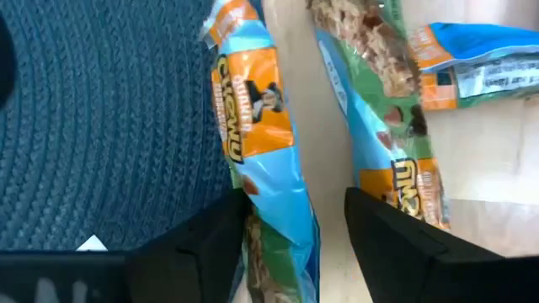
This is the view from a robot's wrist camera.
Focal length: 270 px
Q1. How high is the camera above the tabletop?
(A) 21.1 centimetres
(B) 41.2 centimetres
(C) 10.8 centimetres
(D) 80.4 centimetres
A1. C

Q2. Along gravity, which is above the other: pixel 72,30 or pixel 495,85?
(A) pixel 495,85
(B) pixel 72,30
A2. A

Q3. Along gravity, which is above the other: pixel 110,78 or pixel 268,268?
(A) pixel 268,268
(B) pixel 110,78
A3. A

